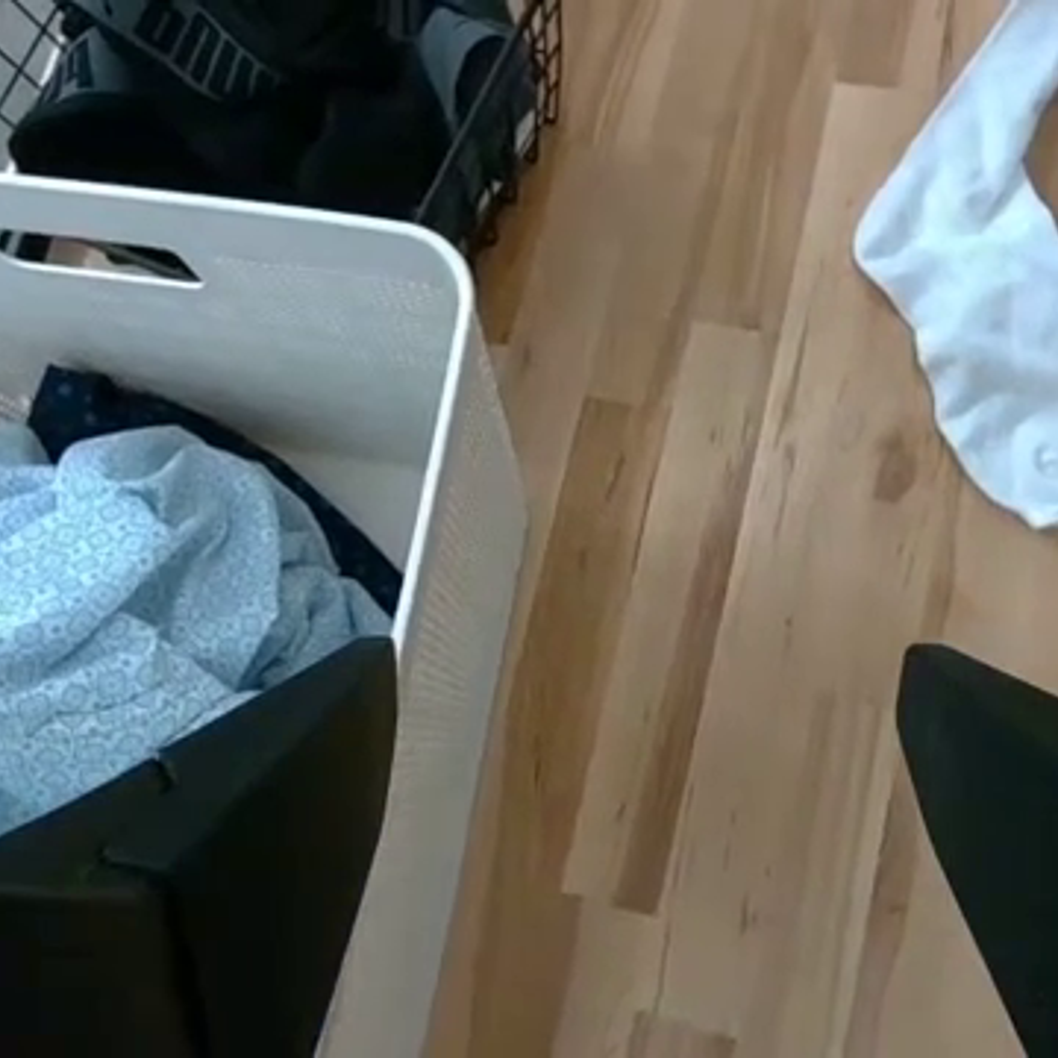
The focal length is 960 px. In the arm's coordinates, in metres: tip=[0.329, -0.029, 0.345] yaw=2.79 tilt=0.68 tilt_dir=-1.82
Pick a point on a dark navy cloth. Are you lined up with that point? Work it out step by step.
Dark navy cloth: pixel (101, 409)
Spot straight below the gripper: (652, 820)
Error right in the image ~ -0.230 m
Error up in the image ~ 0.165 m
Image right, in the arm's axes = (cos(yaw), sin(yaw)) = (cos(2.79), sin(2.79)) = (-0.939, 0.344)
Image up, in the arm's axes = (-sin(yaw), cos(yaw)) = (-0.344, -0.939)
Move = error right * image right + error up * image up = -0.230 * (-0.939, 0.344) + 0.165 * (-0.344, -0.939) = (0.159, -0.234) m
Target = tip + move = (0.329, -0.029) + (0.159, -0.234) = (0.488, -0.263) m
Distance to move = sqrt(0.159**2 + (-0.234)**2) = 0.283 m
Lined up (within 0.02 m)? 0.283 >= 0.02, so no
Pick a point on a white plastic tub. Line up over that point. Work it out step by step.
White plastic tub: pixel (456, 442)
Spot straight below the gripper: (652, 820)
Error right in the image ~ -0.051 m
Error up in the image ~ 0.092 m
Image right, in the arm's axes = (cos(yaw), sin(yaw)) = (cos(2.79), sin(2.79)) = (-0.939, 0.344)
Image up, in the arm's axes = (-sin(yaw), cos(yaw)) = (-0.344, -0.939)
Move = error right * image right + error up * image up = -0.051 * (-0.939, 0.344) + 0.092 * (-0.344, -0.939) = (0.016, -0.104) m
Target = tip + move = (0.329, -0.029) + (0.016, -0.104) = (0.345, -0.133) m
Distance to move = sqrt(0.016**2 + (-0.104)**2) = 0.105 m
Lined up already (within 0.02 m)? 0.105 >= 0.02, so no
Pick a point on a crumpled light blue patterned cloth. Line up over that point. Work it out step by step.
Crumpled light blue patterned cloth: pixel (30, 648)
Spot straight below the gripper: (652, 820)
Error right in the image ~ -0.176 m
Error up in the image ~ 0.040 m
Image right, in the arm's axes = (cos(yaw), sin(yaw)) = (cos(2.79), sin(2.79)) = (-0.939, 0.344)
Image up, in the arm's axes = (-sin(yaw), cos(yaw)) = (-0.344, -0.939)
Move = error right * image right + error up * image up = -0.176 * (-0.939, 0.344) + 0.040 * (-0.344, -0.939) = (0.152, -0.098) m
Target = tip + move = (0.329, -0.029) + (0.152, -0.098) = (0.481, -0.127) m
Distance to move = sqrt(0.152**2 + (-0.098)**2) = 0.181 m
Lined up already (within 0.02 m)? 0.181 >= 0.02, so no
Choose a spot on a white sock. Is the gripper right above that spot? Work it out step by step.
White sock: pixel (1000, 265)
Spot straight below the gripper: (652, 820)
Error right in the image ~ 0.172 m
Error up in the image ~ 0.248 m
Image right, in the arm's axes = (cos(yaw), sin(yaw)) = (cos(2.79), sin(2.79)) = (-0.939, 0.344)
Image up, in the arm's axes = (-sin(yaw), cos(yaw)) = (-0.344, -0.939)
Move = error right * image right + error up * image up = 0.172 * (-0.939, 0.344) + 0.248 * (-0.344, -0.939) = (-0.247, -0.174) m
Target = tip + move = (0.329, -0.029) + (-0.247, -0.174) = (0.082, -0.203) m
Distance to move = sqrt((-0.247)**2 + (-0.174)**2) = 0.302 m
Lined up (within 0.02 m)? 0.302 >= 0.02, so no
